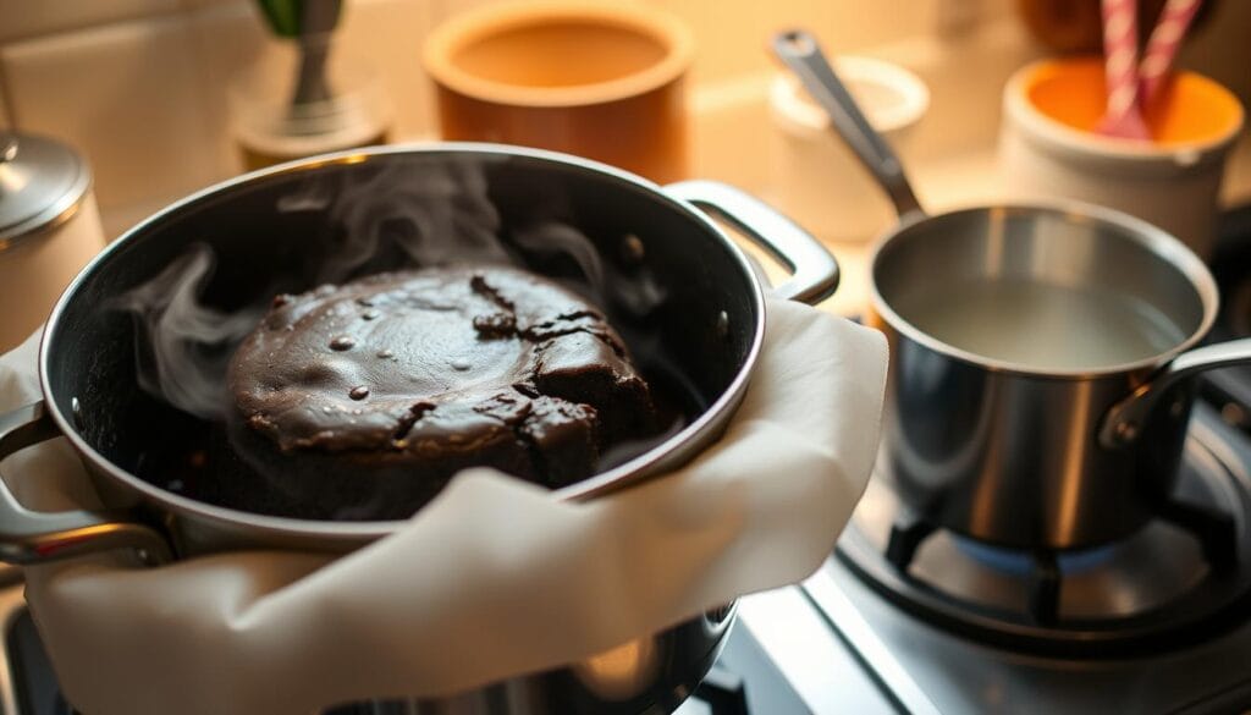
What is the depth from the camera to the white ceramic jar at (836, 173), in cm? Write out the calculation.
Edges: (849, 55), (849, 246)
Real size across the view ≈ 14.2 cm
Apparent size = 246 - 55 = 191 px
Focal length ≈ 1270 px
Depth = focal length · real size / apparent size = 1270 · 14.2 / 191 = 94.4 cm
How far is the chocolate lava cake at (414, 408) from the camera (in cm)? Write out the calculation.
Edges: (228, 429), (630, 354)
Real size across the view ≈ 16.5 cm
Apparent size = √((630 - 228)² + (429 - 354)²) = 409 px
Depth = focal length · real size / apparent size = 1270 · 16.5 / 409 = 51.2 cm
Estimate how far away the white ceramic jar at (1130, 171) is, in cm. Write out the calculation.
Edges: (1000, 111), (1228, 171)
Real size across the view ≈ 16.2 cm
Apparent size = √((1228 - 1000)² + (171 - 111)²) = 236 px
Depth = focal length · real size / apparent size = 1270 · 16.2 / 236 = 87.2 cm
